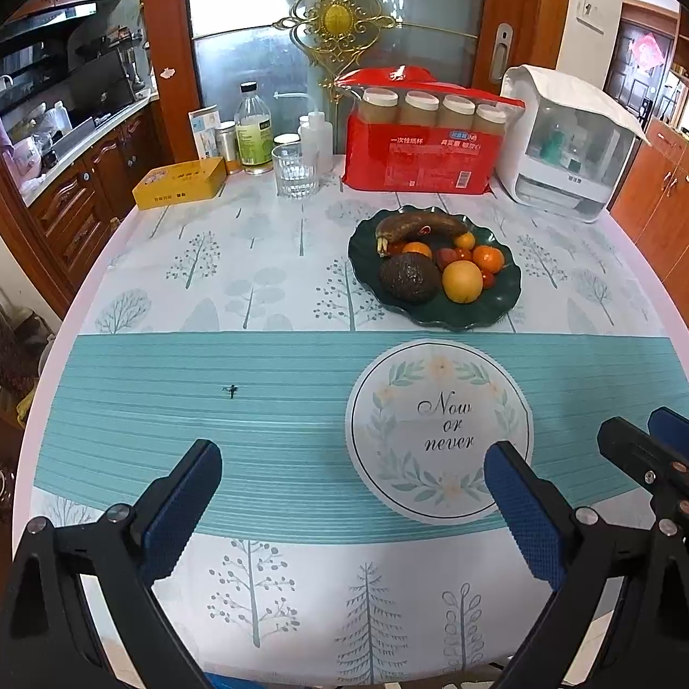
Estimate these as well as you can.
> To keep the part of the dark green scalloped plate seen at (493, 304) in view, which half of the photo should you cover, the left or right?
left
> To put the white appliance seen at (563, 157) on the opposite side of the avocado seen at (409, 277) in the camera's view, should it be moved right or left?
left
